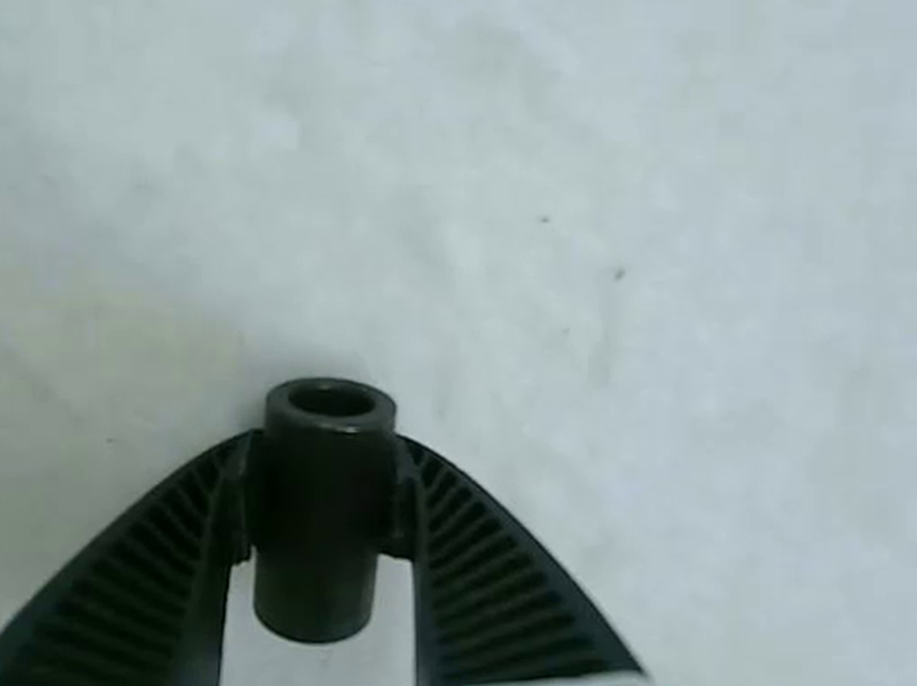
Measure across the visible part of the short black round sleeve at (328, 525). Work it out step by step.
Real size ~ 4.1 cm
Edge pixels: (328, 379), (328, 642)
Size in pixels = 642 - 379 = 263 px
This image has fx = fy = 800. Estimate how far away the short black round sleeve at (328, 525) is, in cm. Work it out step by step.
Distance = focal length * real size / size in pixels = 800 * 4.1 / 263 = 12.5 cm
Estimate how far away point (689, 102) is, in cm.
11.7
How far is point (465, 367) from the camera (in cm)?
12.6
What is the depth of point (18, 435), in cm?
12.8
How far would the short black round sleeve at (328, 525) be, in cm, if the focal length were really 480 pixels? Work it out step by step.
Distance = focal length * real size / size in pixels = 480 * 4.1 / 263 = 7.5 cm
